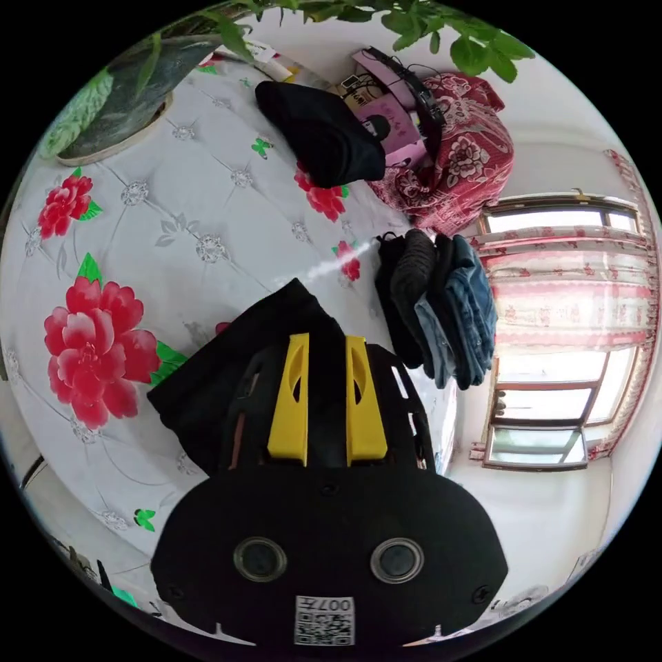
The spot at (460, 211) is how far from the camera?
Options: 18.2 inches | 26.6 inches | 38.9 inches | 12.5 inches
-> 38.9 inches
Give the depth of the spot at (353, 249) relative to the camera.
Options: 4.6 inches | 16.8 inches | 8.8 inches | 32.2 inches
-> 16.8 inches
Please compare the spot at (468, 296) and the spot at (465, 433) and say which is nearer to the camera.
Options: the spot at (465, 433) | the spot at (468, 296)
-> the spot at (468, 296)
